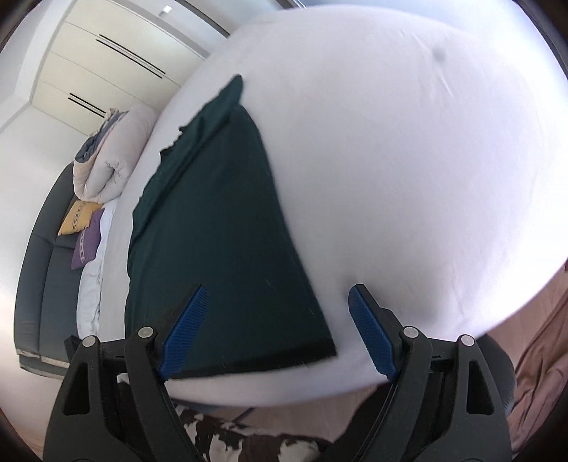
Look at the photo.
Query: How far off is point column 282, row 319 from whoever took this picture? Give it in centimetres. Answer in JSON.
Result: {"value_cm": 16.9}
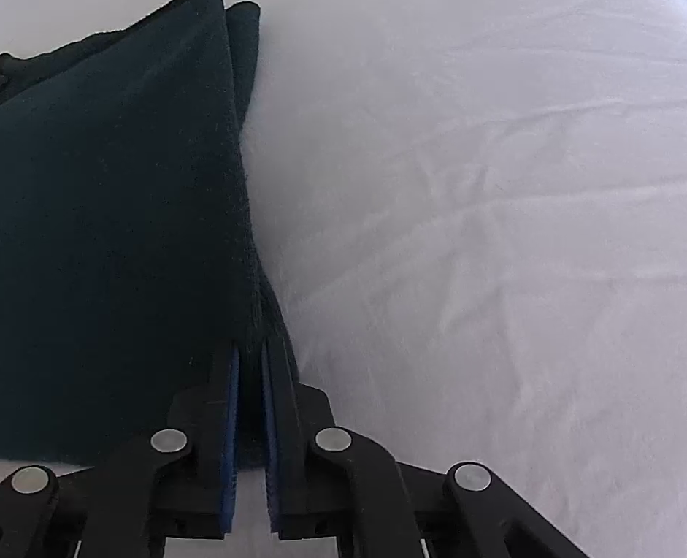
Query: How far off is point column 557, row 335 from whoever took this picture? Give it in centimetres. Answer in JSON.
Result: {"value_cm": 17.2}
